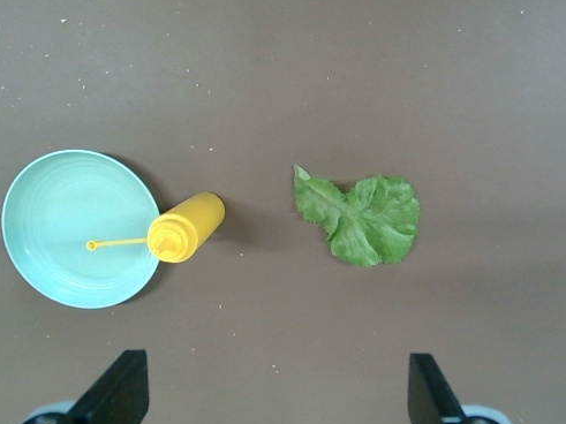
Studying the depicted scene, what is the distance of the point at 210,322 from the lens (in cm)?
59.3

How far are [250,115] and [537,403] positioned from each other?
0.531 m

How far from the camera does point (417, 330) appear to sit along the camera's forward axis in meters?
0.570

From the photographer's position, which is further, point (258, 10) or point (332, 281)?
point (332, 281)

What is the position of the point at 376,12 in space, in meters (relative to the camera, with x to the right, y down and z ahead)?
(0.107, -0.230, 0.498)

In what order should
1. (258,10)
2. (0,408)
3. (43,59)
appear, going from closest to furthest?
(258,10) → (43,59) → (0,408)

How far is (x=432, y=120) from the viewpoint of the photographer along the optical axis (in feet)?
1.696

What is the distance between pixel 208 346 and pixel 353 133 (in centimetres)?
33.5

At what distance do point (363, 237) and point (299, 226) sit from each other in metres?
0.081

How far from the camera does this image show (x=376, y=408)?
597 millimetres

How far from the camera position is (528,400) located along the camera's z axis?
575mm

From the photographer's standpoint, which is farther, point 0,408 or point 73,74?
point 0,408

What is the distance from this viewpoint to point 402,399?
0.590 metres

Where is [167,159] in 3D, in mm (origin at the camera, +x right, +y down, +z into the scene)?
(-140, -64, 554)

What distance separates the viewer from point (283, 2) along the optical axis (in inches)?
19.92

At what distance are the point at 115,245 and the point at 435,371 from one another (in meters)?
0.512

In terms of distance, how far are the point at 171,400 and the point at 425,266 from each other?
1.268 feet

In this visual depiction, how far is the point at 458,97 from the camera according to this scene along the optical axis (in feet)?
1.670

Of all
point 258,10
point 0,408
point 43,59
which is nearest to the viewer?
point 258,10

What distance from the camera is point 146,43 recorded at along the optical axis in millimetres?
529

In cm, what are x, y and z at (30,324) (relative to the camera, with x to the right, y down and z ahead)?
(-33.5, 14.9, 61.6)

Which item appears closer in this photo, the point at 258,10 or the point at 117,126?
the point at 258,10

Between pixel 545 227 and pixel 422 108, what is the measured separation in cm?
21.4
